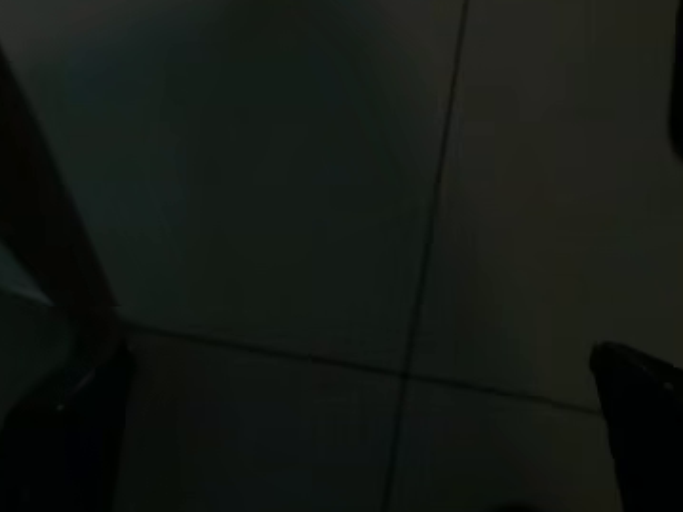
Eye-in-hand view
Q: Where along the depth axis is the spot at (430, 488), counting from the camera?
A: around 25.6 inches
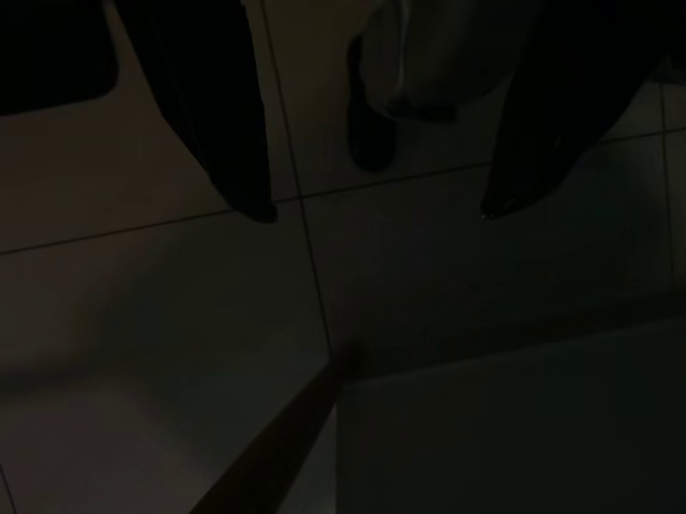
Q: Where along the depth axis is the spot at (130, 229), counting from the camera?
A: around 25.7 inches
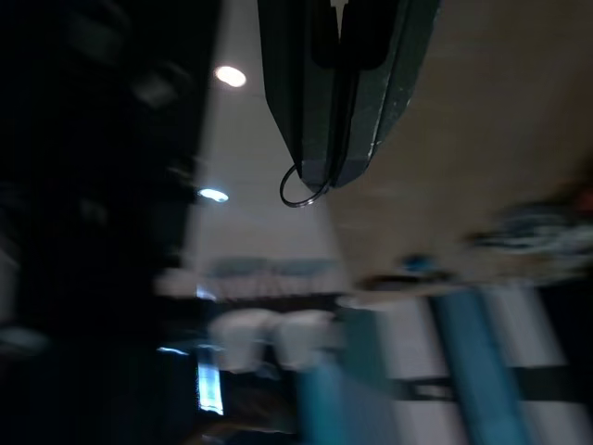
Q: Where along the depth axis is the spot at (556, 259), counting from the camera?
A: around 34.4 inches
